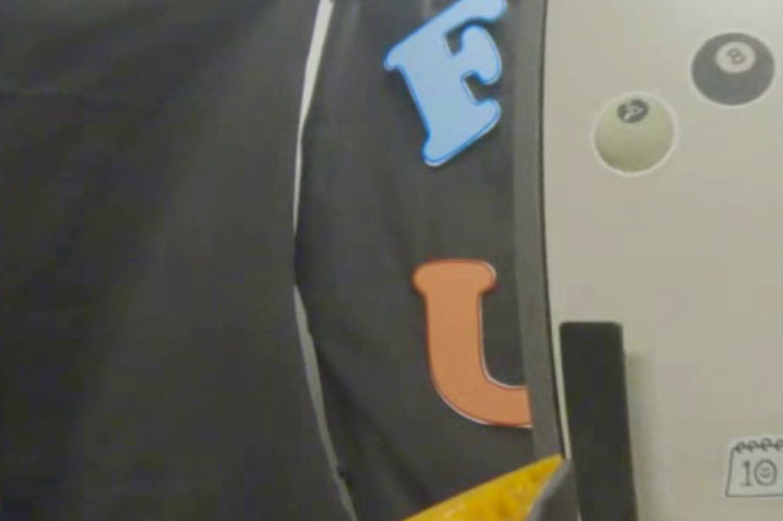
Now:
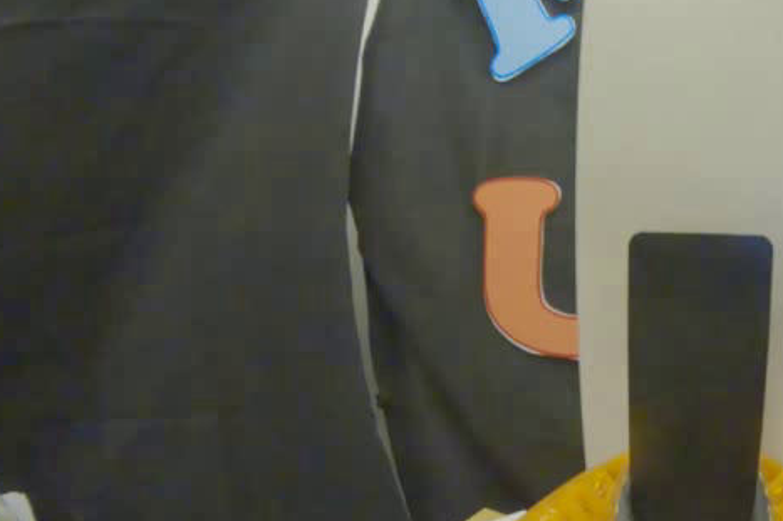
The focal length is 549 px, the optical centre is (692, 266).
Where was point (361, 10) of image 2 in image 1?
[298, 91]
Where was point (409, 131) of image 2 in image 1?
[349, 213]
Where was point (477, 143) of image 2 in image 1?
[413, 226]
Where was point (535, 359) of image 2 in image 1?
[483, 428]
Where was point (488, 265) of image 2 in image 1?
[432, 342]
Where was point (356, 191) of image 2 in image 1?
[302, 272]
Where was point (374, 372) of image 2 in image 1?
[332, 445]
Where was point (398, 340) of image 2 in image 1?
[352, 414]
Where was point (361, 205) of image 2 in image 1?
[307, 286]
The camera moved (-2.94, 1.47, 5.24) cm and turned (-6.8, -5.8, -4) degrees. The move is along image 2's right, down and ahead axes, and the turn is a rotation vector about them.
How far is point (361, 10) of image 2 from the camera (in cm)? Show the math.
Same point in image 1: (298, 91)
Lens distortion: too large to triangulate
Depth by eye ≈ 80.5 cm
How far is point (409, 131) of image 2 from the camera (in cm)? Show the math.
Same point in image 1: (349, 213)
Lens distortion: too large to triangulate
Depth by eye ≈ 85.1 cm
